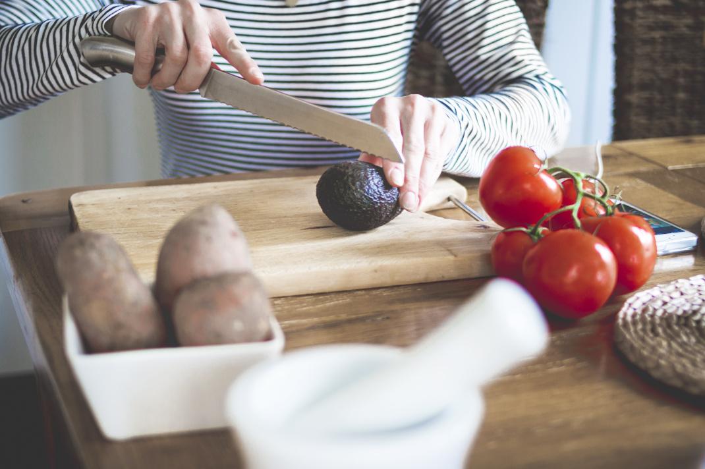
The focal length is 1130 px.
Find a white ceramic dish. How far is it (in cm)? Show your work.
Pixel: (162, 383)
Edges: (82, 388), (281, 352)
Span in pixels = sqrt((281 - 82)^2 + (388 - 352)^2) = 202 px
Actual span: about 11.7 cm
Depth = focal length * actual span / span in pixels = 1130 * 11.7 / 202 = 65.5 cm
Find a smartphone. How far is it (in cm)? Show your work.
Pixel: (664, 232)
Edges: (619, 201), (694, 249)
Span in pixels = sqrt((694 - 619)^2 + (249 - 201)^2) = 89 px
Actual span: about 7.6 cm
Depth = focal length * actual span / span in pixels = 1130 * 7.6 / 89 = 96.5 cm
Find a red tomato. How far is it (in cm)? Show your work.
Pixel: (570, 273)
Edges: (523, 266), (616, 280)
Span in pixels = sqrt((616 - 523)^2 + (280 - 266)^2) = 94 px
Actual span: about 6.7 cm
Depth = focal length * actual span / span in pixels = 1130 * 6.7 / 94 = 80.5 cm
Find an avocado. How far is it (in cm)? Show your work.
Pixel: (358, 196)
Edges: (318, 182), (401, 211)
Span in pixels = sqrt((401 - 318)^2 + (211 - 182)^2) = 88 px
Actual span: about 7.5 cm
Depth = focal length * actual span / span in pixels = 1130 * 7.5 / 88 = 96.3 cm
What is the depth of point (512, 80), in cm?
130.7
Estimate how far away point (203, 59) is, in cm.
101.3
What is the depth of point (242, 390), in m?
0.591
